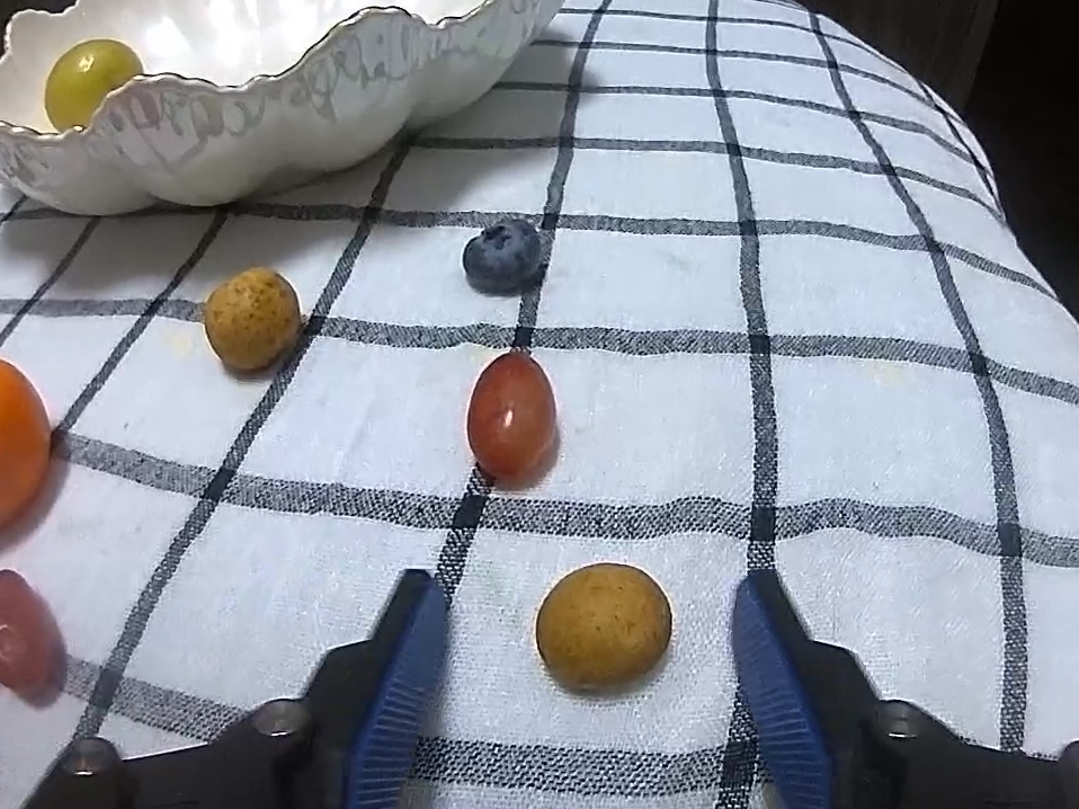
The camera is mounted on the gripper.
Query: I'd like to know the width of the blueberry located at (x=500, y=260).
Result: To grasp the blueberry located at (x=500, y=260), the gripper must open about 2 cm.
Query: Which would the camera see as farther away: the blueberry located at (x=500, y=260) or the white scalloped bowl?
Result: Seen from the camera, of the blueberry located at (x=500, y=260) and the white scalloped bowl the further one is the white scalloped bowl.
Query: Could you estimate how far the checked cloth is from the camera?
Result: The z-distance from the camera to the checked cloth is 17 cm.
